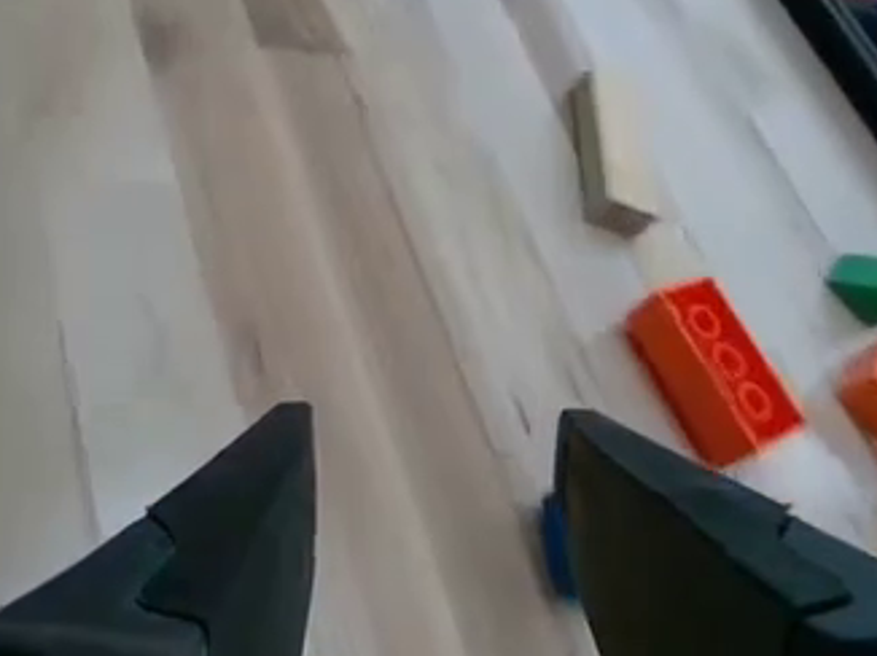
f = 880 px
Estimate the distance between the camera and the orange studded block at <719, 385>.
Answer:
296 millimetres
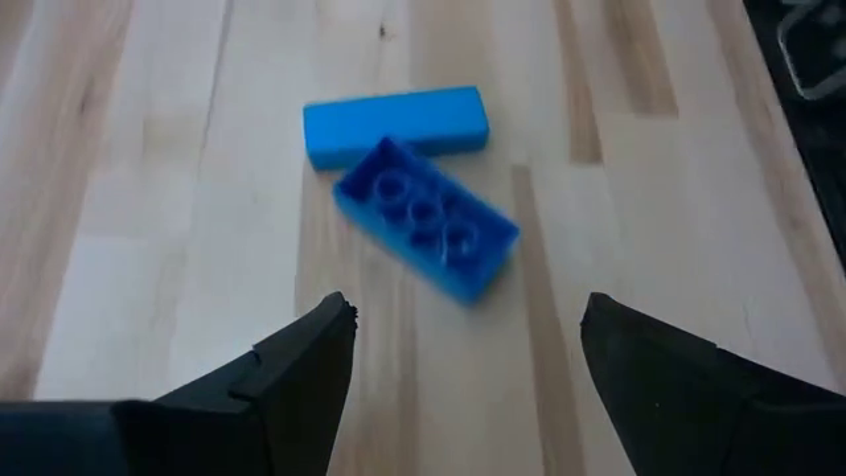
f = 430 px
Estimate the distance between the camera and the long blue block at <436, 119>.
Answer:
180 millimetres
